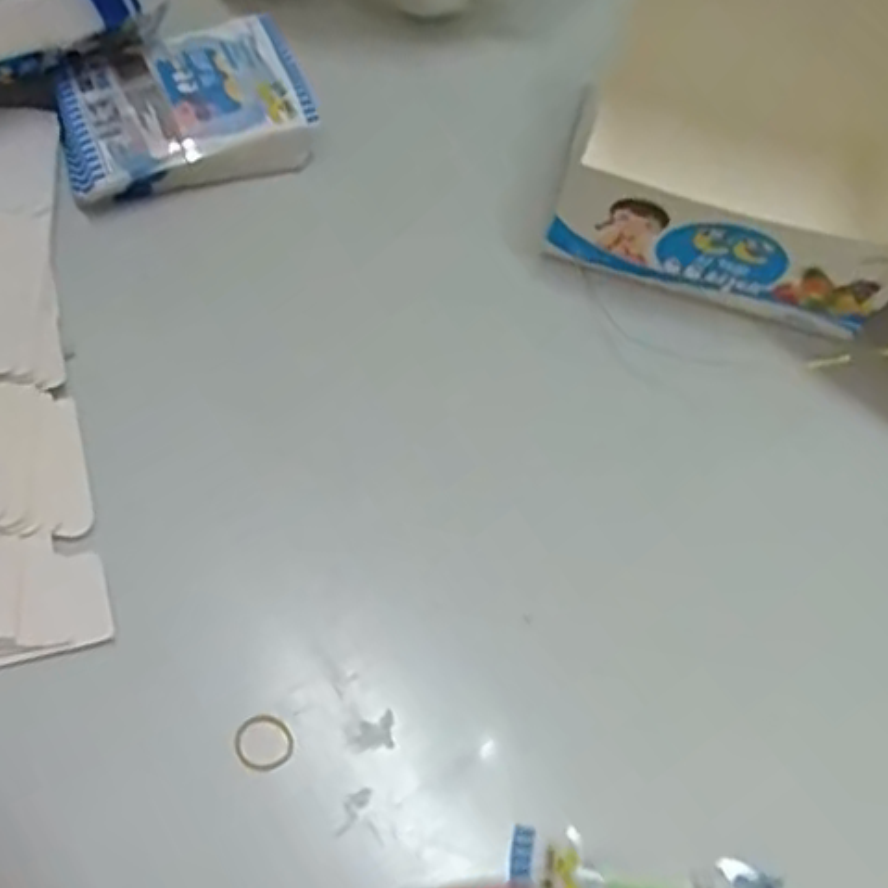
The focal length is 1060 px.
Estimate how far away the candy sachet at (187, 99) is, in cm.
45.1
